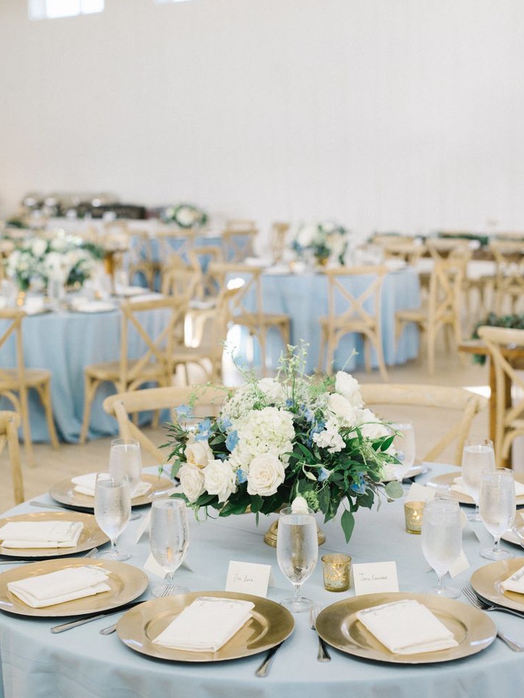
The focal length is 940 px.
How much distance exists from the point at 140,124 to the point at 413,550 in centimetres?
1394

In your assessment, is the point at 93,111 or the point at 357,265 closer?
the point at 357,265

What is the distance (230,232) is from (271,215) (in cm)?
289

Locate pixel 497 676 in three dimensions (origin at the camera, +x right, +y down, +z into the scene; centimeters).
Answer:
(35, 48, 138)

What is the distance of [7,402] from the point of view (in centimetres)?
556

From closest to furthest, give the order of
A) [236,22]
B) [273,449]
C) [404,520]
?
1. [273,449]
2. [404,520]
3. [236,22]

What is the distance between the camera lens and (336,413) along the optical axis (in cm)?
176

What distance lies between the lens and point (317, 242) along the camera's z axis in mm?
7482

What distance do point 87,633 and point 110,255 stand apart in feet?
16.3

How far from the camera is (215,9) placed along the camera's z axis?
1387 cm

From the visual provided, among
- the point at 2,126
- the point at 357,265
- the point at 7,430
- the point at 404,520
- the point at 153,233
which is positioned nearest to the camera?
the point at 404,520

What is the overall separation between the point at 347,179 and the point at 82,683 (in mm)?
11813

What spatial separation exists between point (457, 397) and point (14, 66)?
15.5 meters

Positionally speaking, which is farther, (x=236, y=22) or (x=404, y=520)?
(x=236, y=22)

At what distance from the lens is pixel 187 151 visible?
47.4 ft

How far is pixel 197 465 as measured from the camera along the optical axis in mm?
1777

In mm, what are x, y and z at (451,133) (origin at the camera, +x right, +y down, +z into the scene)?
(2383, -2705, 11805)

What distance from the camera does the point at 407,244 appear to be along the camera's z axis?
363 inches

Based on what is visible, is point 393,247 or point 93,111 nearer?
point 393,247

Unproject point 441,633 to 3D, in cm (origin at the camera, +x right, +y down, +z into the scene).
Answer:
(27, 43, 143)

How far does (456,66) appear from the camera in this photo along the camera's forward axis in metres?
11.7

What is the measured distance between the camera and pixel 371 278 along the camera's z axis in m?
7.24

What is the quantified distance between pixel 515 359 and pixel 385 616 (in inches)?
109
